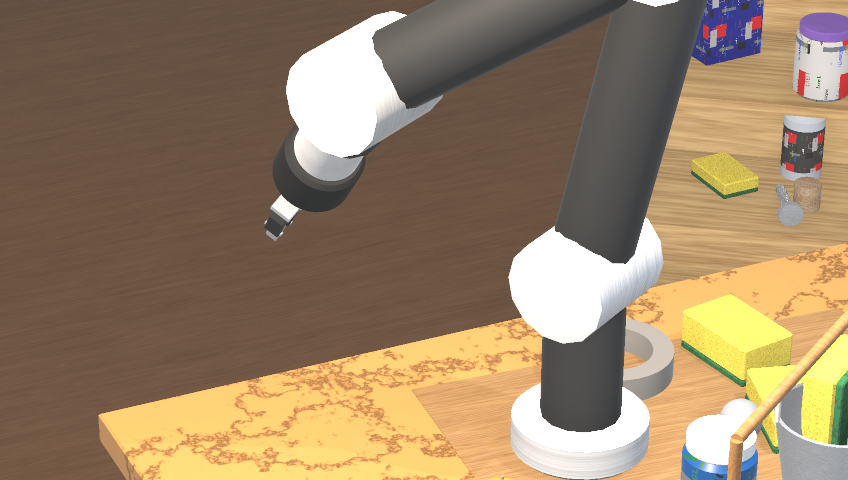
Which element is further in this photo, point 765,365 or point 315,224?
point 315,224

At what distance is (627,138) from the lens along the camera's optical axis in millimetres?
2166

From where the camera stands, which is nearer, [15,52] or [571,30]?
[571,30]

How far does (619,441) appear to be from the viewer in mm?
2308

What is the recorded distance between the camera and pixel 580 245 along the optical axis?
2.232m

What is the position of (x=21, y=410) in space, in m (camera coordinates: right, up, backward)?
(-0.602, -0.255, -4.099)

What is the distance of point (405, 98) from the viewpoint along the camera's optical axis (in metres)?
2.189

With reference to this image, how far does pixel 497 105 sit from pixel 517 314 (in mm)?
773

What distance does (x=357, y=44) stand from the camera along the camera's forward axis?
7.171 feet

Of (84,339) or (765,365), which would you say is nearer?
(765,365)

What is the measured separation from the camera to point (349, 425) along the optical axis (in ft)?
7.849

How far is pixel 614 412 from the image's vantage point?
7.629ft

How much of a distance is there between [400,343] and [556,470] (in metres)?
1.975

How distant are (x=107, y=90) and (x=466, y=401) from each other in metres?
2.766

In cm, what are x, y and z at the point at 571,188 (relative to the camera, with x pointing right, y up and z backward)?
(12.0, 4.2, -222.2)

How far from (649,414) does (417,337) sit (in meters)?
1.899

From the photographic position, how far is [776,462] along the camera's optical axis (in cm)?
234.5
